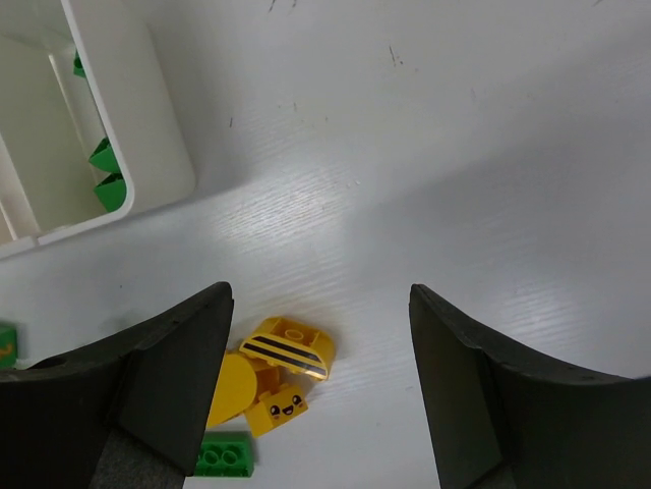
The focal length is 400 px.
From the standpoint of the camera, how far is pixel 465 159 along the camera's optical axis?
255 mm

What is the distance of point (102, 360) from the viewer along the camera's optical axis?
7.6cm

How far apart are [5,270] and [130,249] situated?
4.66 inches

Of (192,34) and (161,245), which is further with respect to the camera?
(161,245)

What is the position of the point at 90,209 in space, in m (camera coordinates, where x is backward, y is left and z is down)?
(-0.280, 0.173, -0.023)

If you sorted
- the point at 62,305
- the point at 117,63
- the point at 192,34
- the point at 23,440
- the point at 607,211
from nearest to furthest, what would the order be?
the point at 23,440, the point at 117,63, the point at 607,211, the point at 192,34, the point at 62,305

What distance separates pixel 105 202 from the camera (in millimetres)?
265

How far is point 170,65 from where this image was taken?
0.274 m

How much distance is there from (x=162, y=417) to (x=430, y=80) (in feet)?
0.772

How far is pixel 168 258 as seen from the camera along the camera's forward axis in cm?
30.1

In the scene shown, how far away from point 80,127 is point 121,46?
9.4 centimetres

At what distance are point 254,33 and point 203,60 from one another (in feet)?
0.131

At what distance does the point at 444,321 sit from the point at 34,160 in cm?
26.8

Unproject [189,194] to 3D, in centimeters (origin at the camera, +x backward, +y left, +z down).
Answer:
(-28.1, 10.2, -3.3)

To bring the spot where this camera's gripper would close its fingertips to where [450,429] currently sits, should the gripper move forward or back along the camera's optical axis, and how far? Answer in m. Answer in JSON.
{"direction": "back", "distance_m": 0.053}

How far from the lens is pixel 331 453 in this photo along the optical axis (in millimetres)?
308

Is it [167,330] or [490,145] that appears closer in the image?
[167,330]

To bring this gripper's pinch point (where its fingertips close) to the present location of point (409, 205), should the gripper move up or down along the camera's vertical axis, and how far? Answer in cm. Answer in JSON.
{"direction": "up", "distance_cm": 4.3}

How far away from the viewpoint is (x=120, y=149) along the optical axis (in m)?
0.194

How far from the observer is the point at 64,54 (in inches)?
11.05

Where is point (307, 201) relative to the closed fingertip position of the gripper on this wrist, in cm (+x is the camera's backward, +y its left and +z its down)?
(-12.7, 1.3, -4.7)

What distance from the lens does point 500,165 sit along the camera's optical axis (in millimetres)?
252

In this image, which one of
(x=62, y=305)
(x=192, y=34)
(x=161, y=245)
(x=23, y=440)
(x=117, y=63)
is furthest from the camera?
(x=62, y=305)

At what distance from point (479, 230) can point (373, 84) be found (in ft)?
0.385

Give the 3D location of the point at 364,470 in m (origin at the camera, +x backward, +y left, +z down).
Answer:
(-0.306, -0.023, 0.177)

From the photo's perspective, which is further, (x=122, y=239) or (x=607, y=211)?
(x=122, y=239)

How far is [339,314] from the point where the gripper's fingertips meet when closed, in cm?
14.2
